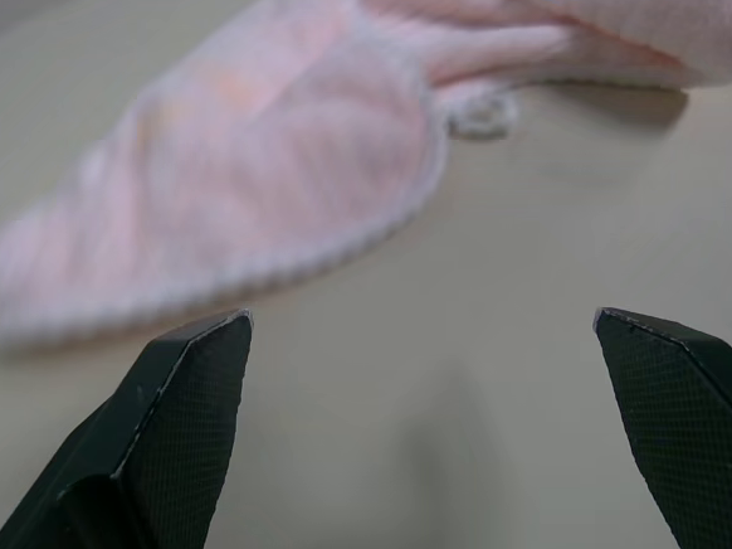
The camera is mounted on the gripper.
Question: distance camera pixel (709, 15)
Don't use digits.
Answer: seven inches

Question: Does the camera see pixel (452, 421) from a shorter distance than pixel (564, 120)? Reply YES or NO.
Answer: YES

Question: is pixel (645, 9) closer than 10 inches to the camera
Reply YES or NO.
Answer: YES

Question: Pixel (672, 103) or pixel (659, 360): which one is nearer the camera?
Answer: pixel (659, 360)

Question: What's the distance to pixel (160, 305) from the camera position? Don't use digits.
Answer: seven inches

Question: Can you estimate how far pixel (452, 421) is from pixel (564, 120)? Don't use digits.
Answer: six inches

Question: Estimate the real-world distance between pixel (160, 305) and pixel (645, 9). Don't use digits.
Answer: nine inches

